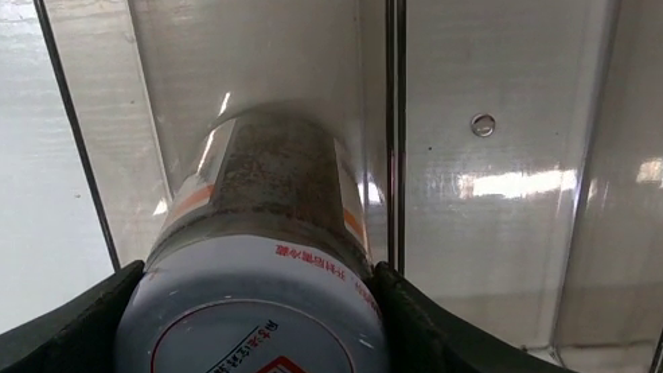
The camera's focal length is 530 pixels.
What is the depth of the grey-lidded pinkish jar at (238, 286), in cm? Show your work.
Physical size ≈ 4.8 cm
Edges: (137, 286), (367, 286)
Size in pixels = 367 - 137 = 230 px
Depth = focal length × physical size / size in pixels = 530 × 4.8 / 230 = 11.1 cm
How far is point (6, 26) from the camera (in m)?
0.18
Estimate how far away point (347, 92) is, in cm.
18.3
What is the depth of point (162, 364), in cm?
11.1
